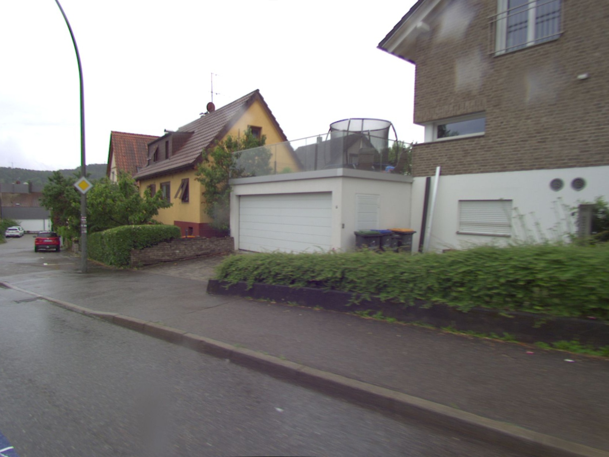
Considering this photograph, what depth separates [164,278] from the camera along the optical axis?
1010 cm

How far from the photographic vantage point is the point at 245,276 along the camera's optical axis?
745cm

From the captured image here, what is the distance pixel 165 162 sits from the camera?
2035 centimetres

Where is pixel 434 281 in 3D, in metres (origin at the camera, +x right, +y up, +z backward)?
(1.73, -0.69, -5.24)

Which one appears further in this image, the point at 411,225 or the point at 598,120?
the point at 411,225

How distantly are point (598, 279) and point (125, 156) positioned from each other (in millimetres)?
32483

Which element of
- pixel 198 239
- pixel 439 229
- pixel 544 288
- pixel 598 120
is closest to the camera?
pixel 544 288

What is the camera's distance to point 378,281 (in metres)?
5.82

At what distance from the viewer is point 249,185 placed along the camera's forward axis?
13918 millimetres

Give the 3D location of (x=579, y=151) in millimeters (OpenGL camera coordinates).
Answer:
(6444, 1758, -9458)

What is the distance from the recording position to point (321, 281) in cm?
664

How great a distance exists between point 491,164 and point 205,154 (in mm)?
10608

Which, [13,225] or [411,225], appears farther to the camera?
[13,225]

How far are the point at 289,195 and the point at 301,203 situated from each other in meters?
0.64

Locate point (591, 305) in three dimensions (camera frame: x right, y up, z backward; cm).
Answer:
(308, -81, -435)

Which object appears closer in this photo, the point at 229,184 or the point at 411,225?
the point at 411,225

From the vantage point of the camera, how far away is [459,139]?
11.5 metres

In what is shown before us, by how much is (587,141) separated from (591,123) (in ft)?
1.30

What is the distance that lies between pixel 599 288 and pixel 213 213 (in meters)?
13.3

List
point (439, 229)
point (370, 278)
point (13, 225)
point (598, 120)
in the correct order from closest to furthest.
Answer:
point (370, 278), point (598, 120), point (439, 229), point (13, 225)

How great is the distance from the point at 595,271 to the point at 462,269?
4.35 ft

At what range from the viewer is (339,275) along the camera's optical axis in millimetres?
6165

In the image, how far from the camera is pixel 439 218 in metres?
12.1
